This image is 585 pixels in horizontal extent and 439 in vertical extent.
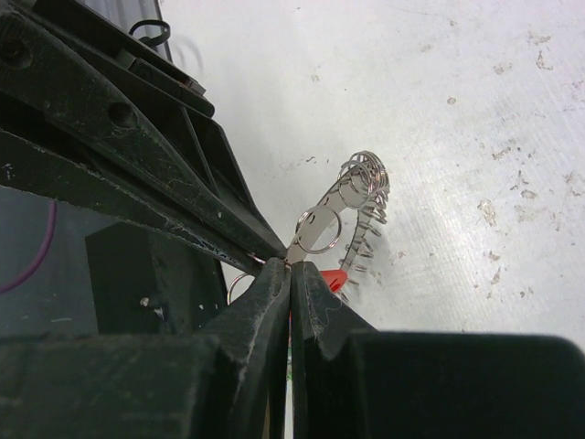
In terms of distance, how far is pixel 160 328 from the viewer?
0.361 meters

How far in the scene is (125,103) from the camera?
13.2 centimetres

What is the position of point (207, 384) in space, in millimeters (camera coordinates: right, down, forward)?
(-9, 17, 40)

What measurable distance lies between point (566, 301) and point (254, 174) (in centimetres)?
26.9

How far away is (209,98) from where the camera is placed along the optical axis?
41.0cm

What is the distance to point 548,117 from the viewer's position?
310 mm

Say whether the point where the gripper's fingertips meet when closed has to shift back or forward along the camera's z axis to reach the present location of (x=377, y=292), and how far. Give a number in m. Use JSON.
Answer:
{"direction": "forward", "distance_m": 0.167}

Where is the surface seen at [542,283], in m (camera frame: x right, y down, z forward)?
(0.182, 0.046, 0.284)

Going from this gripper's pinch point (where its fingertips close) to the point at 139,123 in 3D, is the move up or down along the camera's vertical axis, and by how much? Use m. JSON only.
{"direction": "up", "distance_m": 0.050}

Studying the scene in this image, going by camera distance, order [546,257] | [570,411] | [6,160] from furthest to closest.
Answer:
1. [546,257]
2. [6,160]
3. [570,411]

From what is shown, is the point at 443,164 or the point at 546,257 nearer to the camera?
the point at 546,257

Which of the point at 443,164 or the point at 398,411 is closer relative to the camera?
the point at 398,411

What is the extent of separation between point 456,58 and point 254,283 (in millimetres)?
321

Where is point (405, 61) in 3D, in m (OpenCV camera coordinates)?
(0.102, -0.143, 0.357)

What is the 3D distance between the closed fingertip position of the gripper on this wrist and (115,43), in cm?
11.3

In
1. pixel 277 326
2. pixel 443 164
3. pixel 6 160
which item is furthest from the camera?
pixel 443 164

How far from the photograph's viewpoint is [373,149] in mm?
345

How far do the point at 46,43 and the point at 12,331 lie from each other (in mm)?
405

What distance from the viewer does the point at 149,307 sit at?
0.369 m

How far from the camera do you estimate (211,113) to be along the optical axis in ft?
0.634

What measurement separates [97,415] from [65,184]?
0.128 metres

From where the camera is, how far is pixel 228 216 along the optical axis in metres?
0.152

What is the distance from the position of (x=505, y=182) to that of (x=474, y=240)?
2.07 inches

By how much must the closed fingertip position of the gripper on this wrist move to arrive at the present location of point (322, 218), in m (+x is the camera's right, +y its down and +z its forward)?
(0.014, -0.019, 0.031)

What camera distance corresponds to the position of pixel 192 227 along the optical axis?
152mm

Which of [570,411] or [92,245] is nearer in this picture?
[570,411]

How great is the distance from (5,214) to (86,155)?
0.404m
